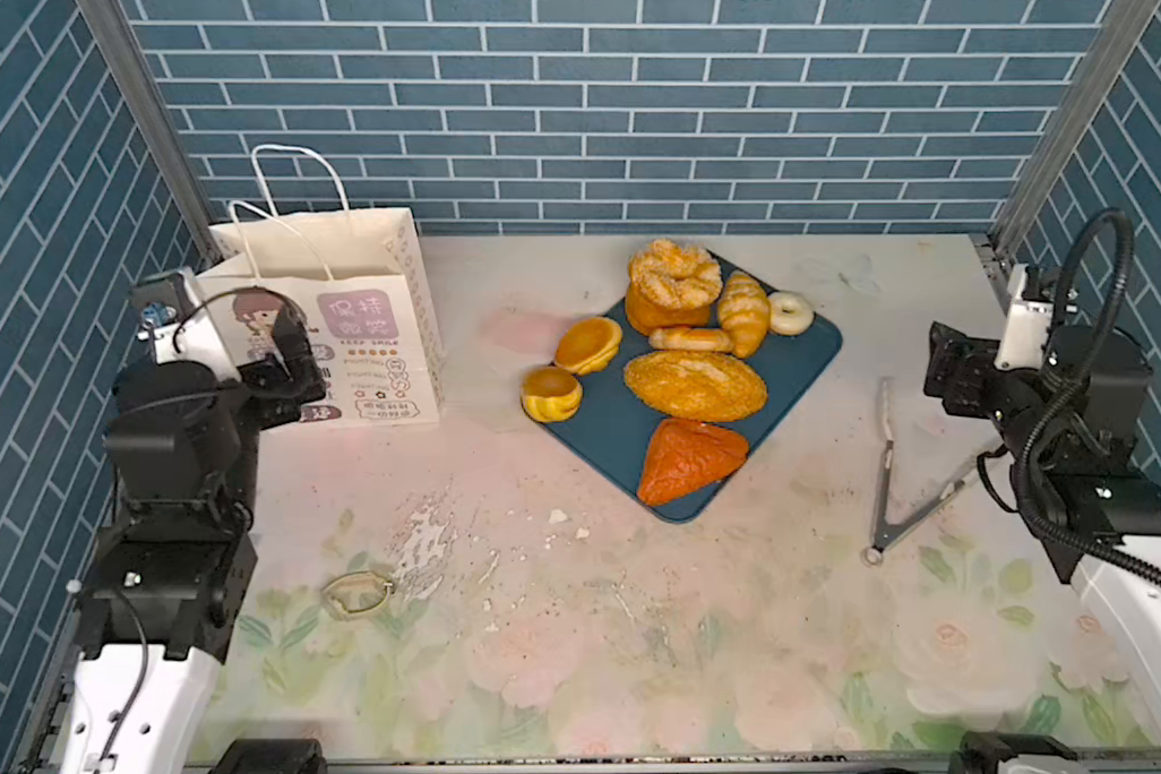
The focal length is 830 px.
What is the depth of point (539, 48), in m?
1.041
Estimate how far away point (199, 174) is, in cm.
120.4
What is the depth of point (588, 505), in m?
0.971
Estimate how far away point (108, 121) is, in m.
1.030
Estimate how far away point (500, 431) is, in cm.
104.0
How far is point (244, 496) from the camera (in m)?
0.553
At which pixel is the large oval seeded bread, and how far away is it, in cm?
(661, 384), 101.9 cm
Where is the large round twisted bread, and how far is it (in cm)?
(662, 271), 112.0 cm
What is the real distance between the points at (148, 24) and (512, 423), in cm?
66.1
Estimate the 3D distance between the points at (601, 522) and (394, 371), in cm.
29.4
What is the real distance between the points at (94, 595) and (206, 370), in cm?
14.1
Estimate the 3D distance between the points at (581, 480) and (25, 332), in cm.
61.6
